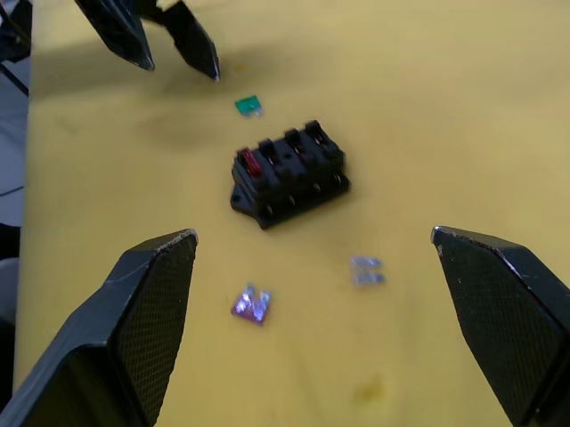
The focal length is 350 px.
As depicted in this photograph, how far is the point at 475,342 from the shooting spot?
84mm

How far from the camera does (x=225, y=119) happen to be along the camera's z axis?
27.2cm

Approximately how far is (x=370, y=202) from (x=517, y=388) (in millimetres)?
160

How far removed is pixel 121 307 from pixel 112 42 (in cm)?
25.1

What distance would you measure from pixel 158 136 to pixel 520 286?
256 millimetres

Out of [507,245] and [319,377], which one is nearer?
[507,245]

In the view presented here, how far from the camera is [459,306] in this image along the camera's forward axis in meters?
0.09

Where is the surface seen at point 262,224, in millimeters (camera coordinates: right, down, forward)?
(-14, 8, 210)

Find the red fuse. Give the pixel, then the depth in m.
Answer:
[250, 163], 0.204 m

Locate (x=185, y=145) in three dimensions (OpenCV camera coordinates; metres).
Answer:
(-0.075, -0.049, 0.260)

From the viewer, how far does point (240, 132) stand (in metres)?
0.26

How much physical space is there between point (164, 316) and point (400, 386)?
5.10 inches

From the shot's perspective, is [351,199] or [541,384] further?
[351,199]

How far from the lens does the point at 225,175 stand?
243 mm

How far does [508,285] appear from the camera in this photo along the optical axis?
0.07m

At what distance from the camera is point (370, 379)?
0.16 m

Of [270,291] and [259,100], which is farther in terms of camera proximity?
[259,100]

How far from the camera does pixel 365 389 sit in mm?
163
